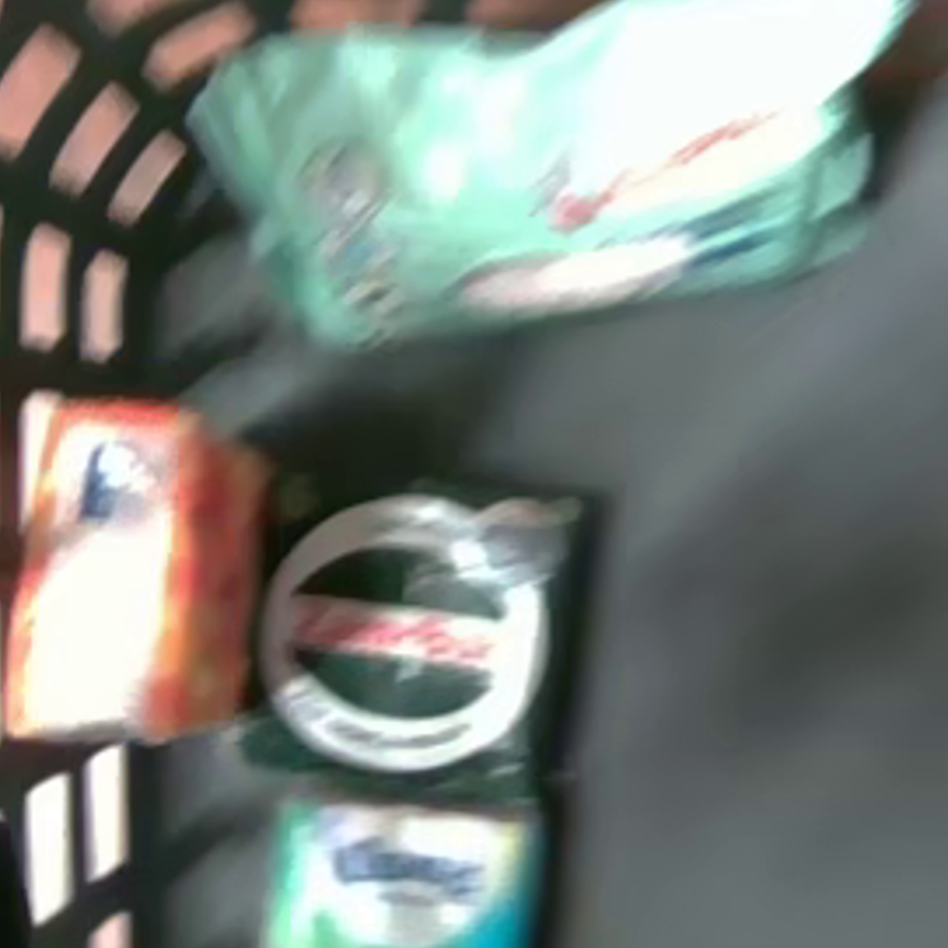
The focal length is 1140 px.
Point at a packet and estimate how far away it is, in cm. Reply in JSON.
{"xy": [138, 589], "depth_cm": 17.8}
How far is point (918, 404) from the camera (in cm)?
24.7
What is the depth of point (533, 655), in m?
0.228
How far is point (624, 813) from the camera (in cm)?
24.9
